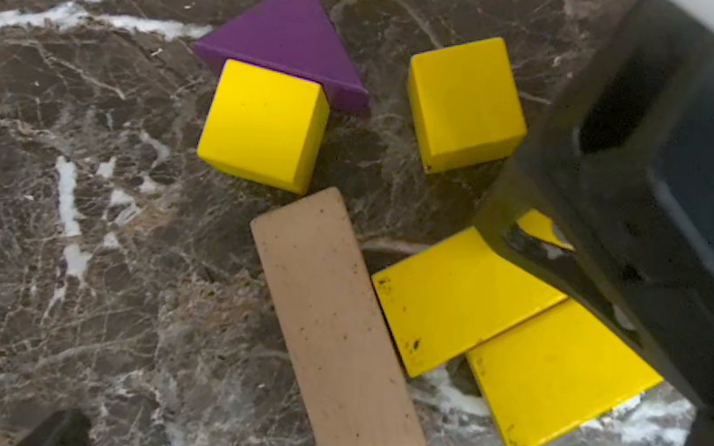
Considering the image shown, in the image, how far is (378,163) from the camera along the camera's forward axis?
0.202m

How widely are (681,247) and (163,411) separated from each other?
0.546 ft

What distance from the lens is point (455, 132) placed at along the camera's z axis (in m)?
0.172

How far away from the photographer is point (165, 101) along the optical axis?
208 millimetres

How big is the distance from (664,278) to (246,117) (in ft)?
0.407

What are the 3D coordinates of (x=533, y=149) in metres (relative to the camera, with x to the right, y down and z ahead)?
(0.032, -0.012, 0.104)

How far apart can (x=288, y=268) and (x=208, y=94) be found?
67 mm

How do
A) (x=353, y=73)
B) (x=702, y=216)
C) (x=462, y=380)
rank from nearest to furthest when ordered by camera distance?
(x=702, y=216)
(x=353, y=73)
(x=462, y=380)

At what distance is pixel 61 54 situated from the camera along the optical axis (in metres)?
0.212

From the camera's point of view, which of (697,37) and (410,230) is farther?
(410,230)

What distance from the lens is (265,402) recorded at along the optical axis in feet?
0.650

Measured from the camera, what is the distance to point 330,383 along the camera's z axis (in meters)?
0.183

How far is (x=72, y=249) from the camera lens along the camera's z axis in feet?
0.674

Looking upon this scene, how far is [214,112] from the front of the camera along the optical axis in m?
0.176

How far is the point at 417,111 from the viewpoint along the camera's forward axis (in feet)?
0.601

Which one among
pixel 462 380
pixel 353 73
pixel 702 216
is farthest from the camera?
pixel 462 380

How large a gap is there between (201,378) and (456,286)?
0.277ft

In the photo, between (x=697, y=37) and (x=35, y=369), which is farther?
(x=35, y=369)

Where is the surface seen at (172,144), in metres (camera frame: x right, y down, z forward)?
(-0.063, -0.026, 0.207)

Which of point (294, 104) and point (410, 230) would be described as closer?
point (294, 104)

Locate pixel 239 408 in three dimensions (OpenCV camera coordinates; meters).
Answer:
(-0.036, 0.052, 0.198)

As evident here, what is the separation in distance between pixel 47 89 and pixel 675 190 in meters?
0.207

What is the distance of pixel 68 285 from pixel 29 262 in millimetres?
15
